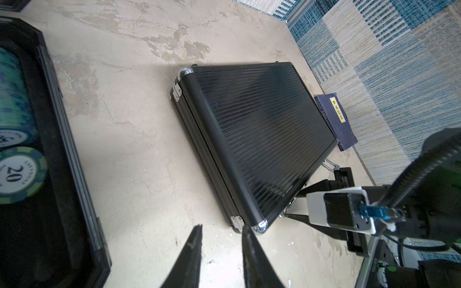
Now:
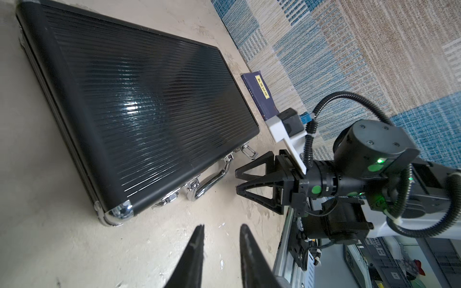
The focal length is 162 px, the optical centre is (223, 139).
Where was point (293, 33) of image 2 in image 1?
[384, 53]
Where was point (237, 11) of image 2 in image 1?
[314, 34]
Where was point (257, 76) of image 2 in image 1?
[332, 98]
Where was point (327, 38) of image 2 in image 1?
[436, 57]
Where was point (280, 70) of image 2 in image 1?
[362, 93]
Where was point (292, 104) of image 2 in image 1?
[375, 132]
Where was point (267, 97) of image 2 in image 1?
[343, 121]
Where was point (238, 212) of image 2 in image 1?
[306, 236]
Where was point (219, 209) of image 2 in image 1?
[288, 226]
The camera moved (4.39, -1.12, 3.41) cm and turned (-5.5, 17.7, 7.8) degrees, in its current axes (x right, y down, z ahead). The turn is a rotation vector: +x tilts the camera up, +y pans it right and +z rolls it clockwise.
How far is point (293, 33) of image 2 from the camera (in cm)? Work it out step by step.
Same point in image 1: (384, 53)
Lens distortion: small, but non-square pixels can throw off triangulation
Estimated depth ≈ 55.9 cm
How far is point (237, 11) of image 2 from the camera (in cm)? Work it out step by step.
Same point in image 1: (314, 34)
Lens distortion: small, but non-square pixels can throw off triangulation
Estimated depth ≈ 62.6 cm
